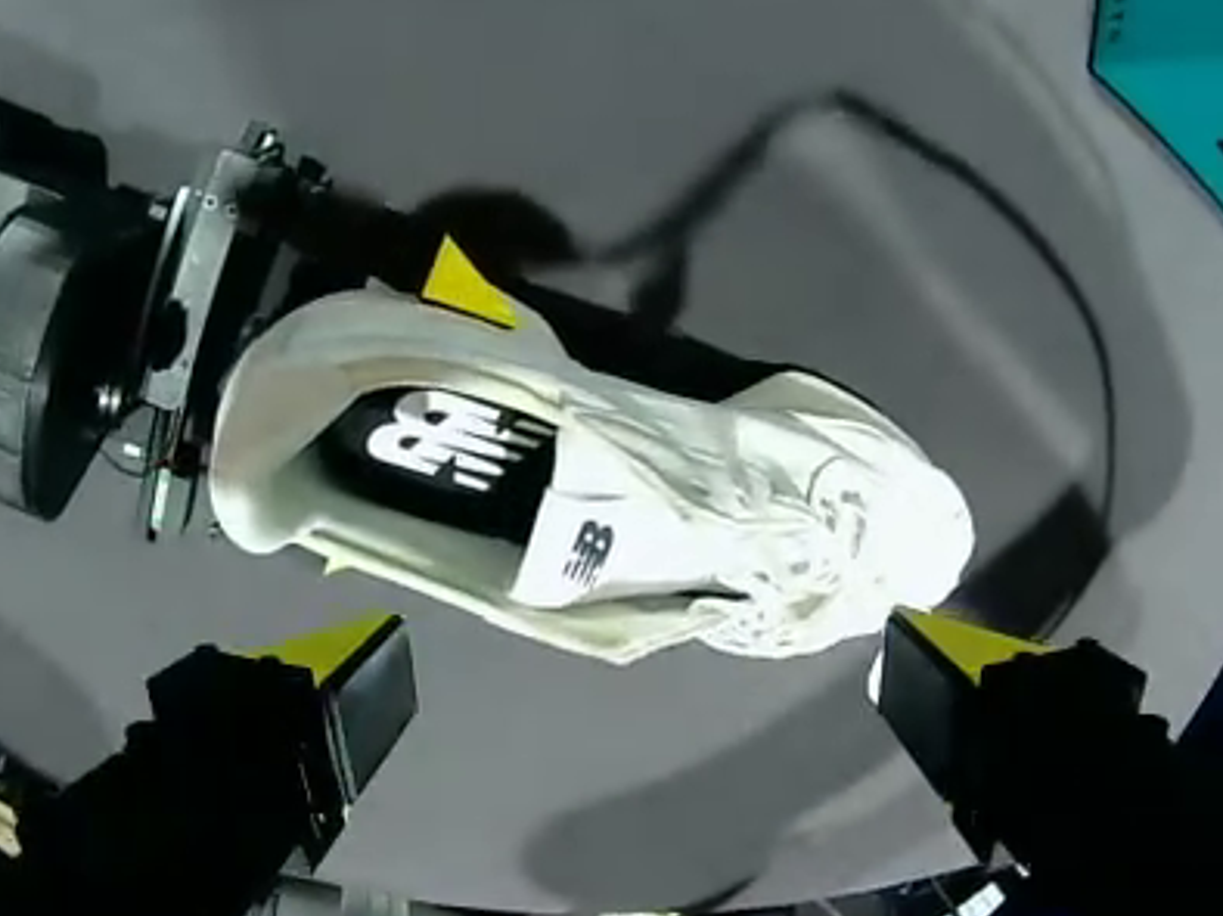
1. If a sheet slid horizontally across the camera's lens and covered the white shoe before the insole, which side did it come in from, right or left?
Right
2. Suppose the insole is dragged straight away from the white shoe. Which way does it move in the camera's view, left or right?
Left
